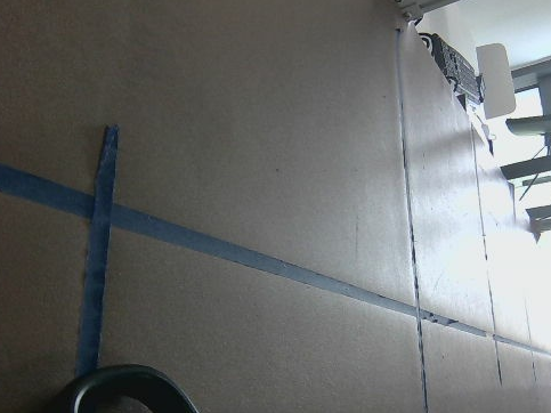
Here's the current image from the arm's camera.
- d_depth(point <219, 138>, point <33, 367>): 0.116 m
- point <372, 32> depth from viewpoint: 0.558 m
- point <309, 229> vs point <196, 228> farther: Point <309, 229>
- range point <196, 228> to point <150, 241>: 0.034 m
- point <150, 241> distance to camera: 0.241 m
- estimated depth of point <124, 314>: 0.222 m
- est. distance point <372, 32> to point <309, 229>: 0.283 m
